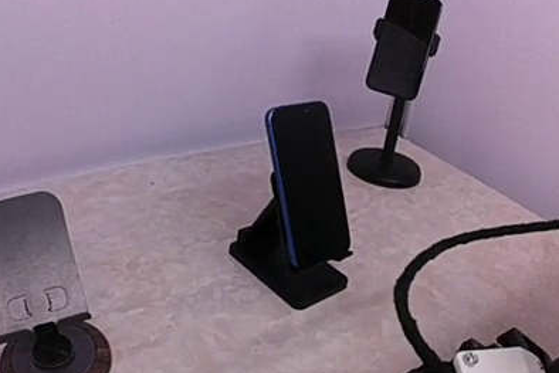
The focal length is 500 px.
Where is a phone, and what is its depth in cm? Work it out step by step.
Pixel: (300, 132)
Opposite edges: (295, 106), (320, 262)
Size in pixels = sqrt((320 - 295)**2 + (262 - 106)**2) = 158 px
Real size ~ 14.3 cm
Depth = focal length * real size / size in pixels = 500 * 14.3 / 158 = 45.3 cm
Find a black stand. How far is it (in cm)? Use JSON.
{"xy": [260, 248], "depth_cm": 52.0}
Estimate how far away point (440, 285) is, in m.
0.521
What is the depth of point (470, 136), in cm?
86.9
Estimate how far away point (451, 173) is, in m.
0.789
